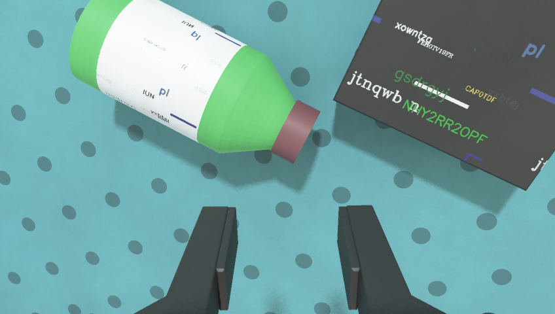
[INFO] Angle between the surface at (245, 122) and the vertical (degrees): 58°
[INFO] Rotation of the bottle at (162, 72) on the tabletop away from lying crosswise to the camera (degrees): 25°
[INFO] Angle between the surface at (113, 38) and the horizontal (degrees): 17°
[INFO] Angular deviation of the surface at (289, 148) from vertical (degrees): 73°
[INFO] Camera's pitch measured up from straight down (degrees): 22°
